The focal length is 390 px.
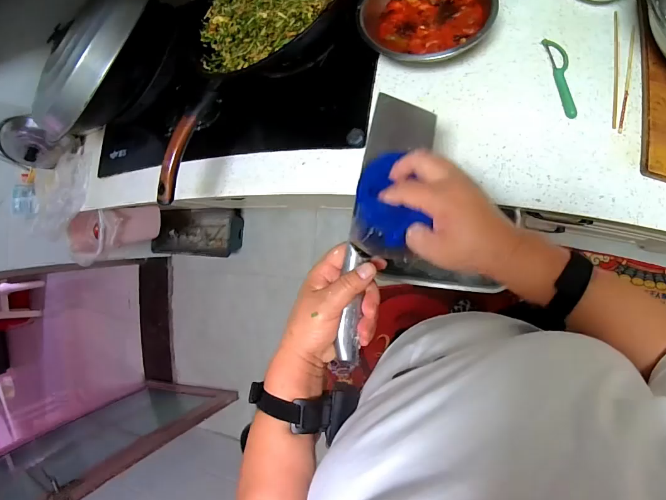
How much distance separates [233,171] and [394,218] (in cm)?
44.0

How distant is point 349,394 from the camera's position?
0.395m

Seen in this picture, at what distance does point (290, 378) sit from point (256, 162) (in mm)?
435

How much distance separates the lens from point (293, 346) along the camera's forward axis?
1.202 ft

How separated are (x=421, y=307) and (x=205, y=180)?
2.562 ft

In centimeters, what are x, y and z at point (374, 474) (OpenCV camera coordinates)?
(2.0, 13.9, 21.2)

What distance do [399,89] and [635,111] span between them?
37.2 cm

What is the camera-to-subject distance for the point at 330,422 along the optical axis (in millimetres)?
382

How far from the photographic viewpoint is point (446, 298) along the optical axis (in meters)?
1.211

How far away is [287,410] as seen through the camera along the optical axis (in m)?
0.359

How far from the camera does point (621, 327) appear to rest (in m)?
0.251

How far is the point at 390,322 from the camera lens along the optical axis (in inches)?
48.87

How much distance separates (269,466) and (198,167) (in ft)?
1.970

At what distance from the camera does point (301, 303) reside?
37.0cm

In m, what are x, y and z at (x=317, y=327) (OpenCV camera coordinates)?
(-0.015, 0.072, 0.363)

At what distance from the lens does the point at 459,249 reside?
320mm

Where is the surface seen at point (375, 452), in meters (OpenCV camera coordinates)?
(0.023, 0.131, 0.228)

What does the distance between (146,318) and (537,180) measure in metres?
1.903
